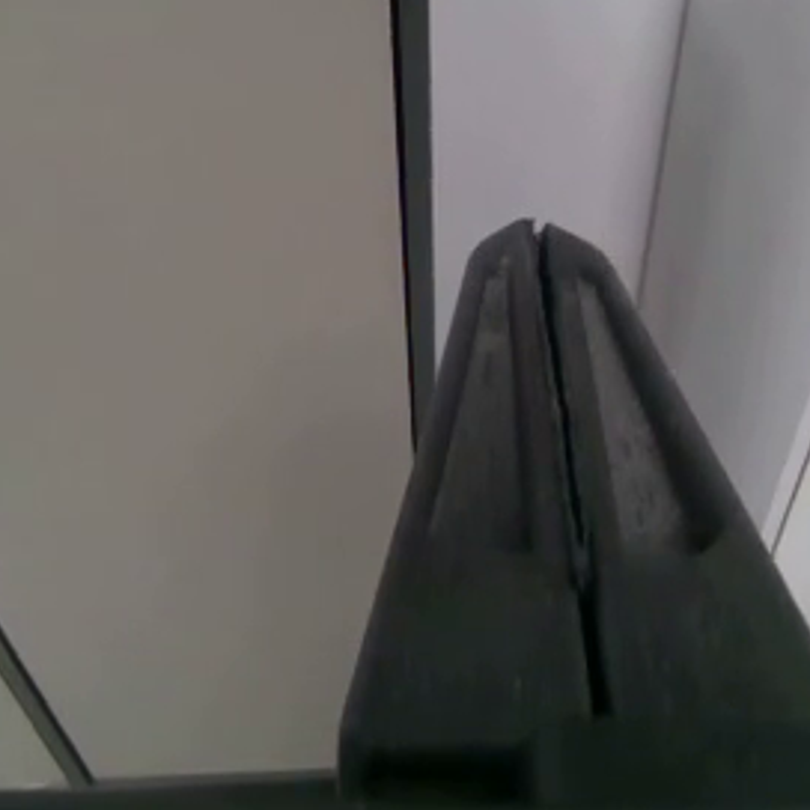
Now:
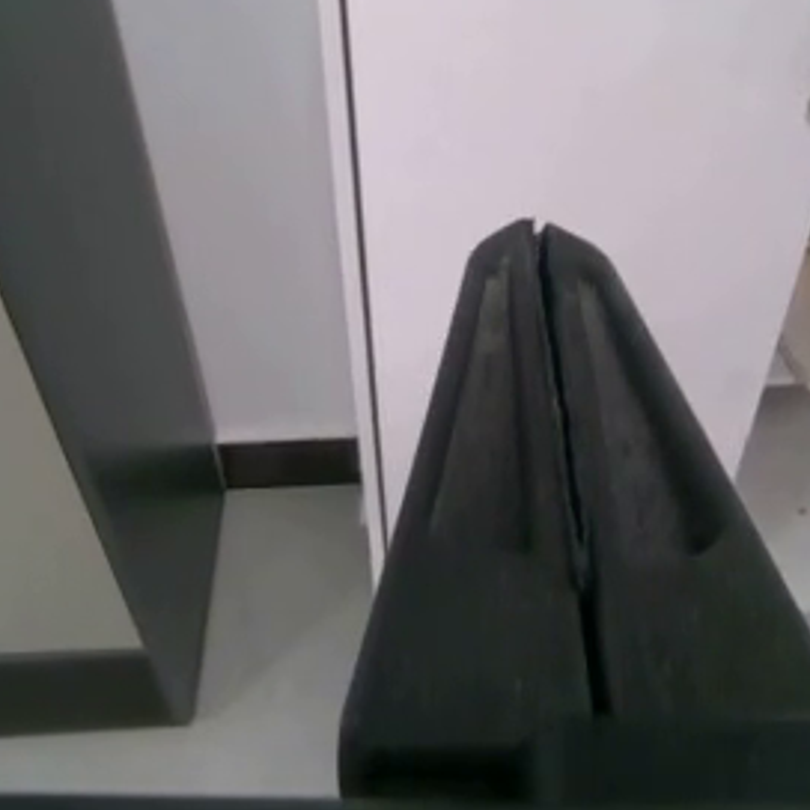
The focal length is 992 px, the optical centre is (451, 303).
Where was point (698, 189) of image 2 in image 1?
out of view
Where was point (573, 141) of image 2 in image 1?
out of view
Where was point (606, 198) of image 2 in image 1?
out of view
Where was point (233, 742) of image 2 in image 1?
out of view
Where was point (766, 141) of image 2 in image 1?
out of view
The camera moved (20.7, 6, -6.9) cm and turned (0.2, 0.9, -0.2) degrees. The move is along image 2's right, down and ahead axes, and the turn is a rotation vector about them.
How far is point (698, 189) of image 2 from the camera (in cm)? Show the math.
Same point in image 1: out of view, so can't triangulate
Depth by eye ~ 49.4 cm
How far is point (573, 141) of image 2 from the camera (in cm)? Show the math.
Same point in image 1: out of view, so can't triangulate
Depth by eye ~ 46.6 cm
